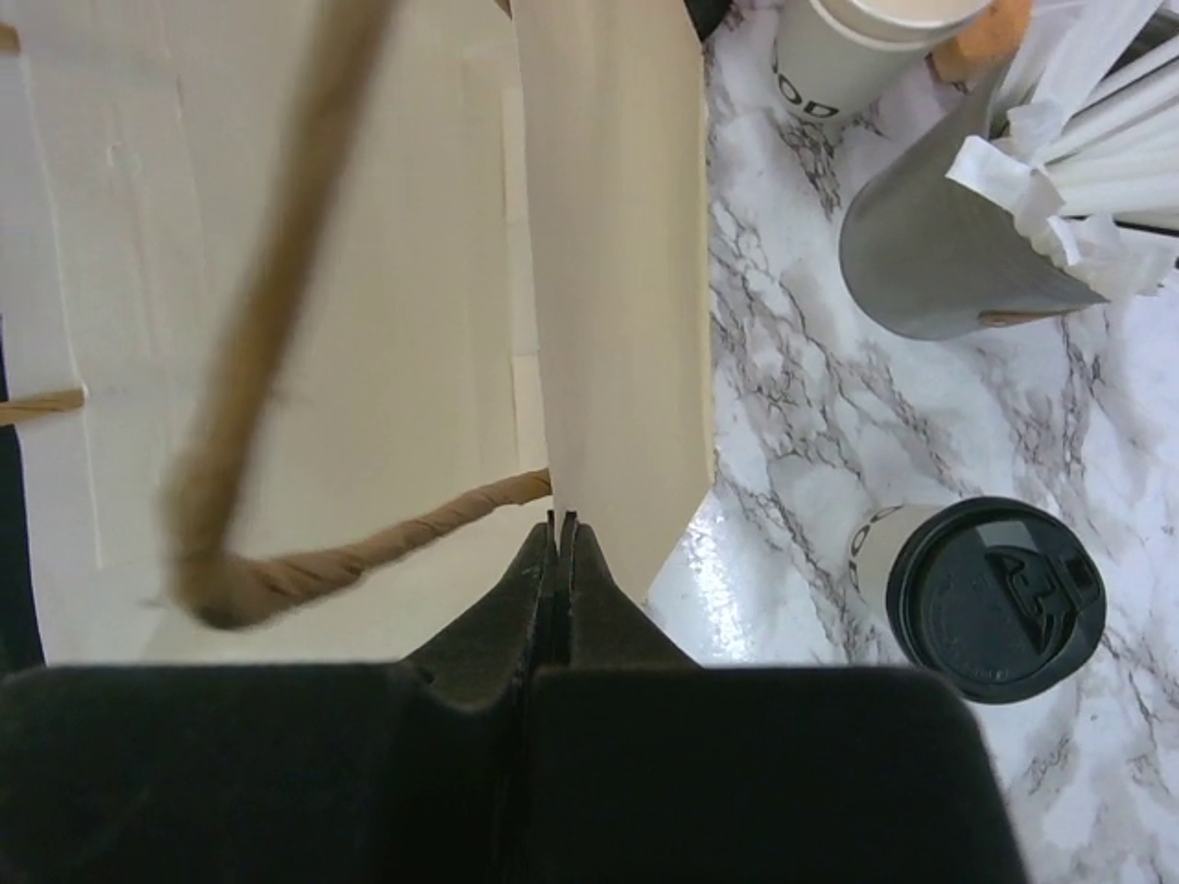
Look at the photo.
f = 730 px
- Do you know how wide the black lid at (997, 593) is?
- 8.4 cm
- Say the depth of the black lid at (997, 593).
- 30.6 cm
